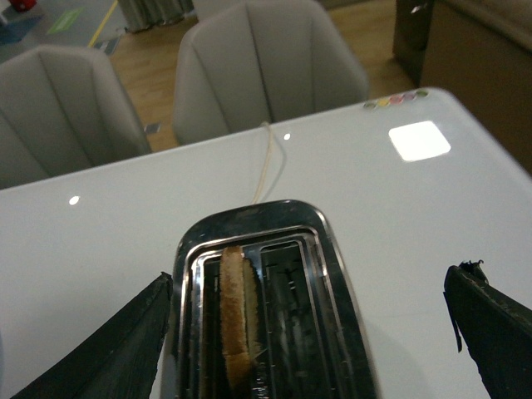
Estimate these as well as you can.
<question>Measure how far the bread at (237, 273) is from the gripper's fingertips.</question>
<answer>roughly 15.1 cm</answer>
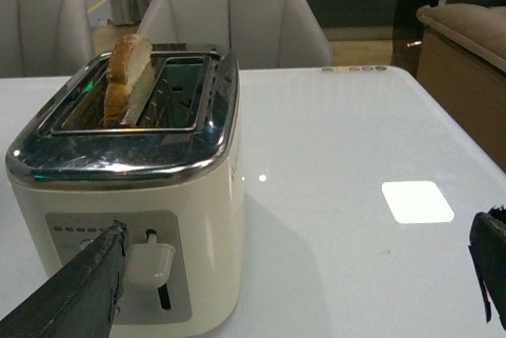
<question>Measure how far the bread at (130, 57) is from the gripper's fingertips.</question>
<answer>roughly 26.9 cm</answer>
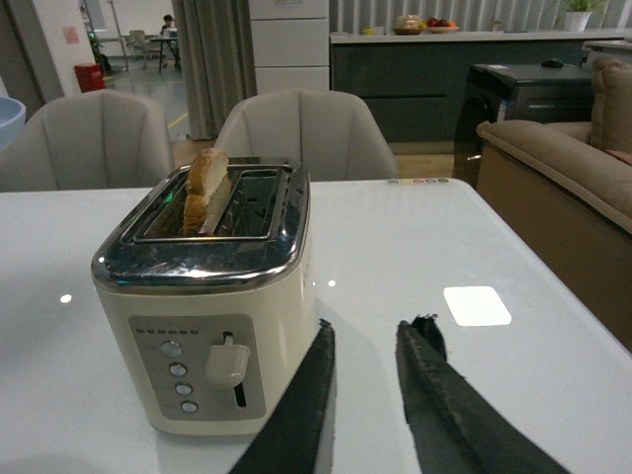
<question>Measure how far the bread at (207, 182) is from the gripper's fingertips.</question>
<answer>roughly 26.8 cm</answer>
